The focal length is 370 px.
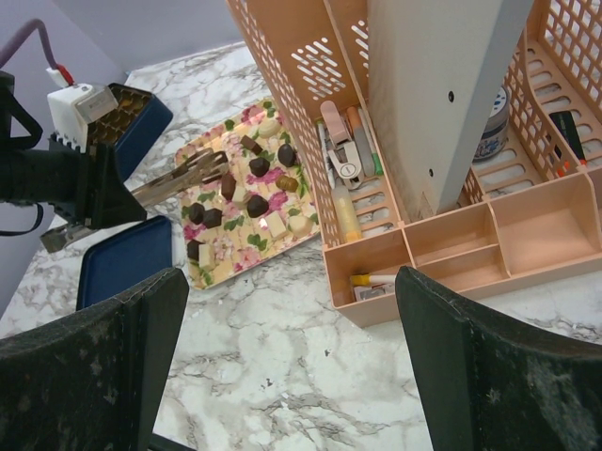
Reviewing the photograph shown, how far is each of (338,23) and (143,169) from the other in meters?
0.47

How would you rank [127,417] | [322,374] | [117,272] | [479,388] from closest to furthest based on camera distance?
[479,388] → [127,417] → [322,374] → [117,272]

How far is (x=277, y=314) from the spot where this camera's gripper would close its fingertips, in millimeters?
331

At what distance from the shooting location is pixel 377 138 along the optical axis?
522 millimetres

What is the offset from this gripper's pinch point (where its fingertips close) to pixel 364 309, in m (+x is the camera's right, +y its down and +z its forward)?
(0.065, 0.061, 0.214)

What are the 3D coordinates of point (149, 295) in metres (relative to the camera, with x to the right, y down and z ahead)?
(-0.048, 0.021, 0.114)

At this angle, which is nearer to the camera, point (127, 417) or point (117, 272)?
point (127, 417)

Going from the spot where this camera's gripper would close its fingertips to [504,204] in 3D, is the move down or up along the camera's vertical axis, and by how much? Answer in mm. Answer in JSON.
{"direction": "up", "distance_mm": 42}

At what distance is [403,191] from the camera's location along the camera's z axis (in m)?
0.45

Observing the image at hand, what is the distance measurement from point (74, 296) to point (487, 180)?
2.193 feet

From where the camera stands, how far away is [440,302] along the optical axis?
0.333 feet

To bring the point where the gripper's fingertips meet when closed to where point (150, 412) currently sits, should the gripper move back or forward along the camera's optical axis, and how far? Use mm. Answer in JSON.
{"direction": "back", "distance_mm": 34}

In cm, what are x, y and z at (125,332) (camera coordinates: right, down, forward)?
(-4.8, 2.8, 9.9)

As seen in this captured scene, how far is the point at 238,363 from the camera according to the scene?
458 millimetres

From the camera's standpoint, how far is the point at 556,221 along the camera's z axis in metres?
0.37

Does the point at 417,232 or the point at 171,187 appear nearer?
the point at 417,232

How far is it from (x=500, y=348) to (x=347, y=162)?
1.460 ft

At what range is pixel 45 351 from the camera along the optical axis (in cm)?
7.0

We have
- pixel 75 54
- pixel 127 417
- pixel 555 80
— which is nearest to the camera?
pixel 127 417

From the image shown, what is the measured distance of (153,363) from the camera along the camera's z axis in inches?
4.60

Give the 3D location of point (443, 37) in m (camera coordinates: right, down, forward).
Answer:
(0.098, -0.134, 0.256)

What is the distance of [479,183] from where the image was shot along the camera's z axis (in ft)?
1.14

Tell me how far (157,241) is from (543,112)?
0.56m

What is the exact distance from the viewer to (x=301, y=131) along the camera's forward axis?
45.2 cm

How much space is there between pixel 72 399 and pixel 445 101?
0.29 metres

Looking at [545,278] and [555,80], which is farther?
[555,80]
